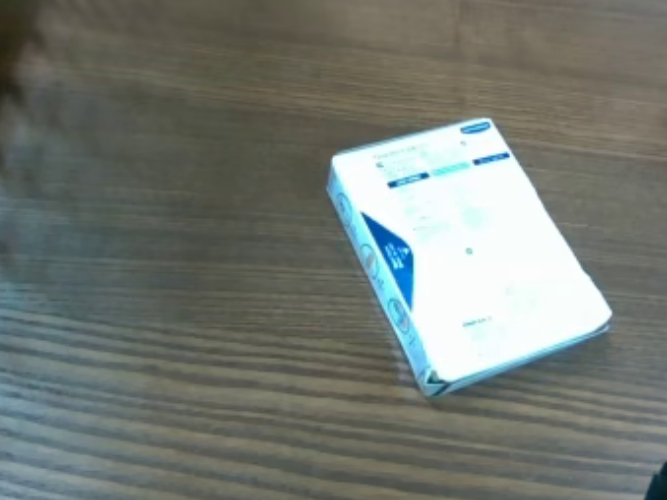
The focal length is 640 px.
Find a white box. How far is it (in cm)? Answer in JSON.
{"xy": [488, 294], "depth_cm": 24.9}
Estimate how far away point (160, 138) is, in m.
0.299
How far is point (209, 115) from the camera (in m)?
0.308
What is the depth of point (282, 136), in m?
0.306
